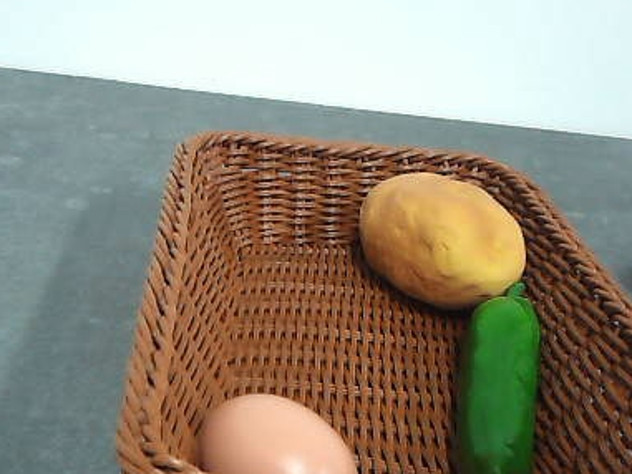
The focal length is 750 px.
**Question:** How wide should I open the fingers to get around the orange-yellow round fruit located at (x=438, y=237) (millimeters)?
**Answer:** It's about 84 mm across.

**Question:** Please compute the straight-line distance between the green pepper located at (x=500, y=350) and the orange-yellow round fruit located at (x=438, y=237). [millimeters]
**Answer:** Straight line: 67 mm.

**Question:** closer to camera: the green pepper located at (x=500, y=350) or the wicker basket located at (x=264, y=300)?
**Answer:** It looks like the green pepper is nearer.

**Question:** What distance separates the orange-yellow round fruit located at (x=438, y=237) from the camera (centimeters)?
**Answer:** The depth is 35.3 cm.

